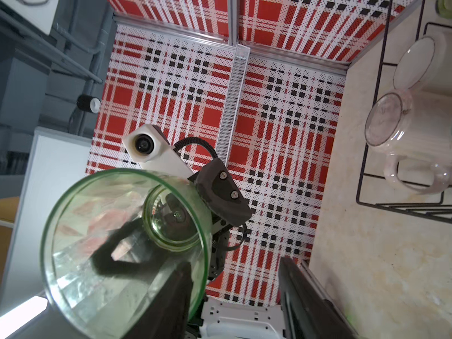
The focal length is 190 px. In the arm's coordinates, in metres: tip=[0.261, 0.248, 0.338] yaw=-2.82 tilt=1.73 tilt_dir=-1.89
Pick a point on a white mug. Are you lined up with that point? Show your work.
White mug: at (409, 119)
Going straight down, the gripper lands: right of the image
Offset right in the image ≈ 0.179 m, after correcting for the viewing angle (in raw pixels, the point is left of the landing spot)
Offset up in the image ≈ 0.114 m
Image right, in the arm's axes = (cos(yaw), sin(yaw)) = (cos(-2.82), sin(-2.82)) = (-0.949, -0.316)
Image up, in the arm's axes = (-sin(yaw), cos(yaw)) = (0.316, -0.949)
Move = offset right × image right + offset up × image up = 0.179 × (-0.949, -0.316) + 0.114 × (0.316, -0.949) = (-0.134, -0.165) m
New position = tip + move = (0.261, 0.248) + (-0.134, -0.165) = (0.127, 0.083) m
Length of the move = √((-0.134)² + (-0.165)²) = 0.213 m
Lined up (within 0.02 m)? 0.213 ≥ 0.02, so no
